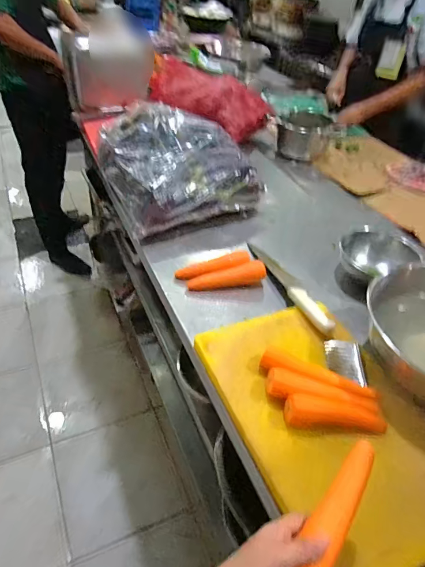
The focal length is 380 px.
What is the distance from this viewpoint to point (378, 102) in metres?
1.655

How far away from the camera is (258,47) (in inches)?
84.08

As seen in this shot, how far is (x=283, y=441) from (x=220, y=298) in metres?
0.360

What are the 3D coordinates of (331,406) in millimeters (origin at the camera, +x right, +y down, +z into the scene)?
(189, 197, 597)

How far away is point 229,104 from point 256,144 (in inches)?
7.11

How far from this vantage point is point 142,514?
1272 mm

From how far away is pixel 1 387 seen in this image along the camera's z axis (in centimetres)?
151.2

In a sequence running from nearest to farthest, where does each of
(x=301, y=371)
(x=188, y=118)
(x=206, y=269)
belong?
(x=301, y=371), (x=206, y=269), (x=188, y=118)

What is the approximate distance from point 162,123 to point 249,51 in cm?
136.8

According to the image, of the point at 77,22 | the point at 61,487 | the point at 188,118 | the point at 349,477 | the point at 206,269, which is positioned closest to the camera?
the point at 349,477

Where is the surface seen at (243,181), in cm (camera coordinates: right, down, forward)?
(8.1, -27.0, 103.8)

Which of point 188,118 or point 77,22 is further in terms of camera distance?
point 77,22

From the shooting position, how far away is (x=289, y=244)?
1.058 metres

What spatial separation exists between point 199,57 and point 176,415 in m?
1.595

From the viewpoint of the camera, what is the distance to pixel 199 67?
5.910 feet

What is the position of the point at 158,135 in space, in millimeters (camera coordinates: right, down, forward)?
(-151, -413, 1084)

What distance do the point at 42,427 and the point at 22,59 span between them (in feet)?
5.390

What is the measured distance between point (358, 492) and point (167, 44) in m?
2.263

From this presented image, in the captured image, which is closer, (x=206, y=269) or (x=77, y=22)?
(x=206, y=269)

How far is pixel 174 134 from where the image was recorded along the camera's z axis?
1.089 metres

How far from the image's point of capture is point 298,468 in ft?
1.807

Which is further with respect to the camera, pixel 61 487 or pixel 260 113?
pixel 260 113

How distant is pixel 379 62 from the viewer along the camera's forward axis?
1.659 metres
